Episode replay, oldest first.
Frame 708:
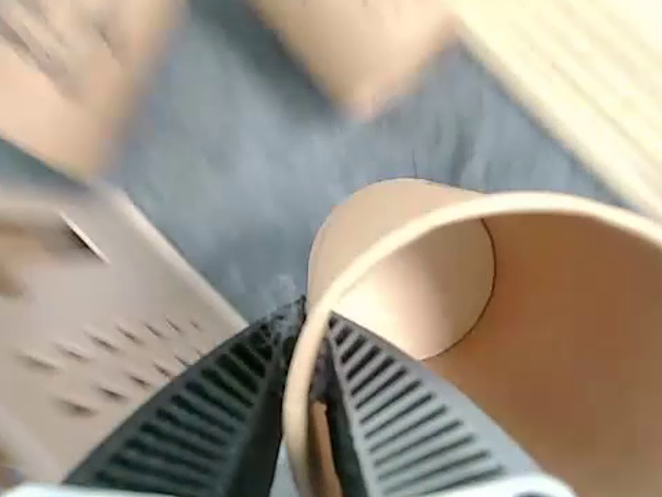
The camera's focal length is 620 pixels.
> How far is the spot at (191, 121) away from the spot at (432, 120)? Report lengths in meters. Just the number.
0.106
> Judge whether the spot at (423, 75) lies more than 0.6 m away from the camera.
no
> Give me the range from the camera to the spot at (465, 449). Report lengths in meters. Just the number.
0.090
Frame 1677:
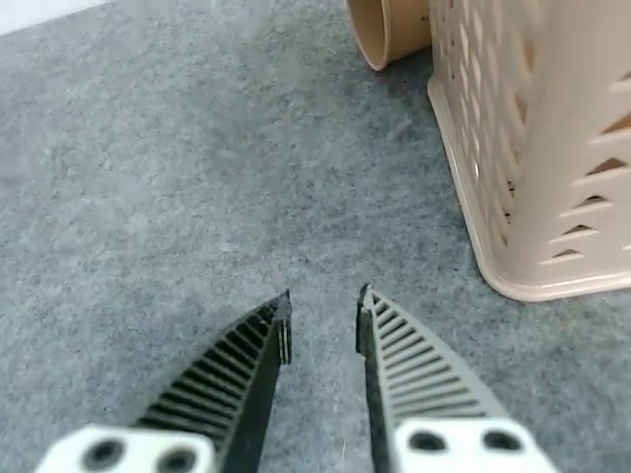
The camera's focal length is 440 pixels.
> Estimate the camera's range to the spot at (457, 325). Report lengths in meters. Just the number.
0.177
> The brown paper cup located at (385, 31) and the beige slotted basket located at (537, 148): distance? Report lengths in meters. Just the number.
0.149
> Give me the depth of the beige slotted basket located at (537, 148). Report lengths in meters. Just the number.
0.107
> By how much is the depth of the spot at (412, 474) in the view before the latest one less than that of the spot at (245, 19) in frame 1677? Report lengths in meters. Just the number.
0.253
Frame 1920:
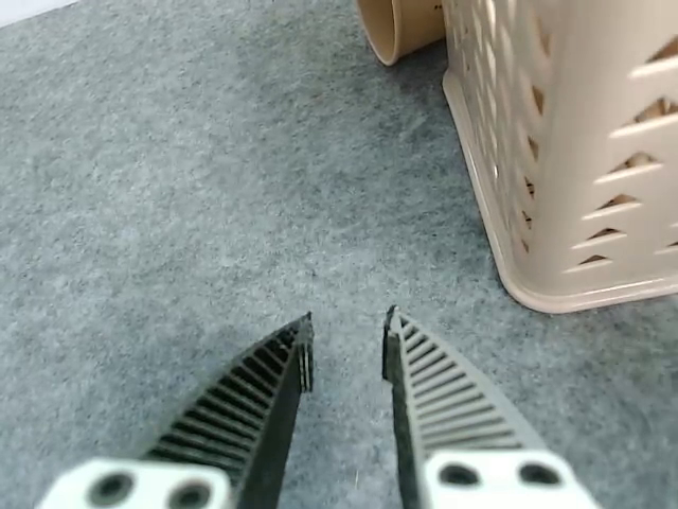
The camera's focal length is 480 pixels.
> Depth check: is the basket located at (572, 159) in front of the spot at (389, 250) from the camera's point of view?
yes
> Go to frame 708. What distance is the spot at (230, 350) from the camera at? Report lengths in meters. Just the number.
0.118
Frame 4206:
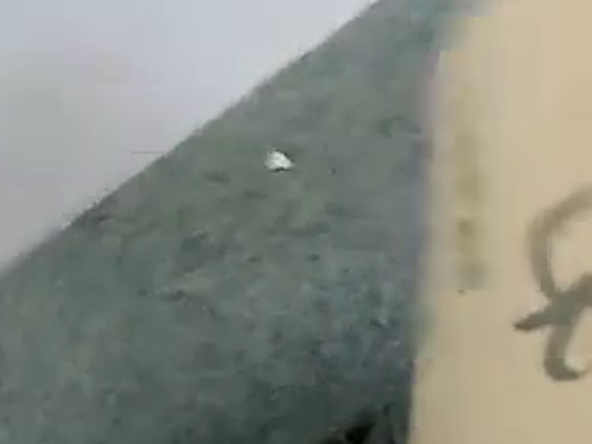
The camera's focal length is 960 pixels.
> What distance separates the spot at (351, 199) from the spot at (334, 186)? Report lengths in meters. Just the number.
0.012
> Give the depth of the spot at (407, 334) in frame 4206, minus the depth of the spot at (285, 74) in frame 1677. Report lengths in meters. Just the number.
0.108
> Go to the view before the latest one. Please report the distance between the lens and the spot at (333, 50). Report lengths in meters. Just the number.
0.285
